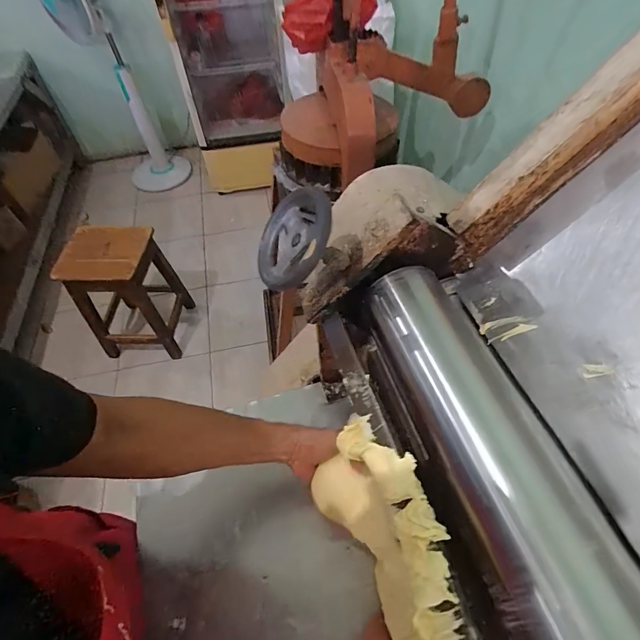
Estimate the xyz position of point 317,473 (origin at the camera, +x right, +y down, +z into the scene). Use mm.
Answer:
(-3, 220, 549)

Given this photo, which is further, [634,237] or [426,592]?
[634,237]

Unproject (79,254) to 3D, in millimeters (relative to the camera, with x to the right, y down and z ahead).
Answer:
(-867, -237, 1384)

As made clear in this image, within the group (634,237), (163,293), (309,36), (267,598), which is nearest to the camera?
(634,237)

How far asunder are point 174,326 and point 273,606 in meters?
1.524

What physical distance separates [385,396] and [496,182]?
30.4cm

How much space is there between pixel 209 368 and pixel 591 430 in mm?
1568

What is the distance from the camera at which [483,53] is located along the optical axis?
1.065 metres

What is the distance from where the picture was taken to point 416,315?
1.485ft

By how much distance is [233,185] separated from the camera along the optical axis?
97.58 inches

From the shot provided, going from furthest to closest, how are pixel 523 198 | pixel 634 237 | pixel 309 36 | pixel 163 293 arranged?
pixel 163 293 → pixel 309 36 → pixel 523 198 → pixel 634 237

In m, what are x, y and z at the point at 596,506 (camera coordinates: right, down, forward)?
(0.277, 0.187, 0.384)

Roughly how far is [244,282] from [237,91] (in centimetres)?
127.5

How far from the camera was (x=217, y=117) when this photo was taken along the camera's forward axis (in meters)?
2.313

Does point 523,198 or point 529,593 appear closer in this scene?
point 529,593

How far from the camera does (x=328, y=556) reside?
615 mm

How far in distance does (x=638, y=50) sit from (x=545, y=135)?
10.1cm

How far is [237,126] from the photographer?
222.1cm

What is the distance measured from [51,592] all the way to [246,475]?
489 millimetres

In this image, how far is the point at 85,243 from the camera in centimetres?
140.8

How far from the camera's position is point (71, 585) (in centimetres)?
24.1

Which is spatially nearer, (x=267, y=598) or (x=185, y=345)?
(x=267, y=598)

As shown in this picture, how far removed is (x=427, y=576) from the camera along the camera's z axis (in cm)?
33.8
